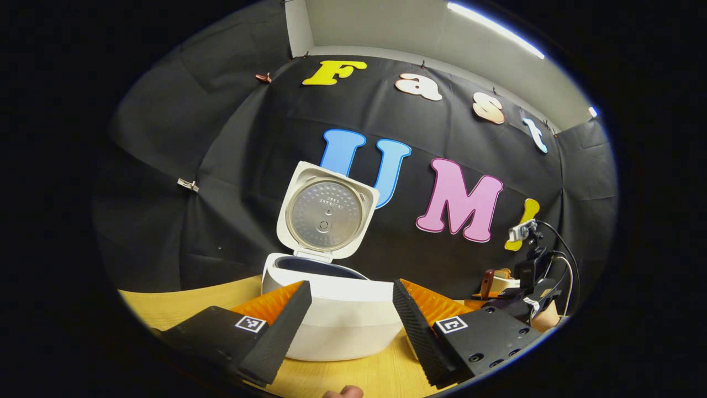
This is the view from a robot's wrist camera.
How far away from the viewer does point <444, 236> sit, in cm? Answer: 59.9 cm
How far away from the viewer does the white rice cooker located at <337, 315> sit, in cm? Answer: 14.8 cm
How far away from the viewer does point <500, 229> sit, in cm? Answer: 55.8 cm
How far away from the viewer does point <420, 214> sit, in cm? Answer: 60.3 cm
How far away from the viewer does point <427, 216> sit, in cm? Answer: 59.8 cm
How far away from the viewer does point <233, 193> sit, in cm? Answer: 61.4 cm
